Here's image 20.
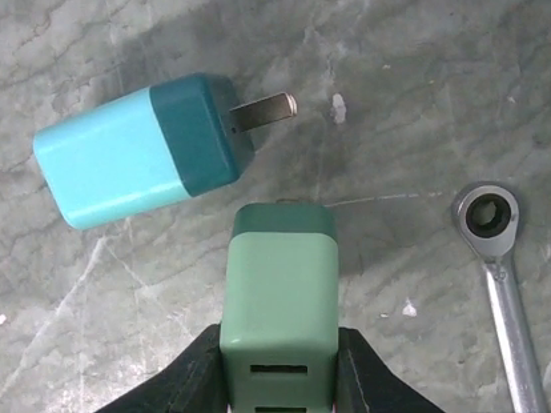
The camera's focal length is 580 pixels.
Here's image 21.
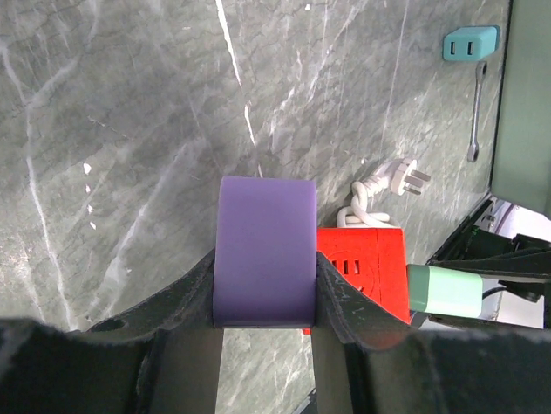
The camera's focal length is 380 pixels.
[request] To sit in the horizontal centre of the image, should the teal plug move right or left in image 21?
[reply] Left.
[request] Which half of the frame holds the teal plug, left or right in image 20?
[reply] Left.
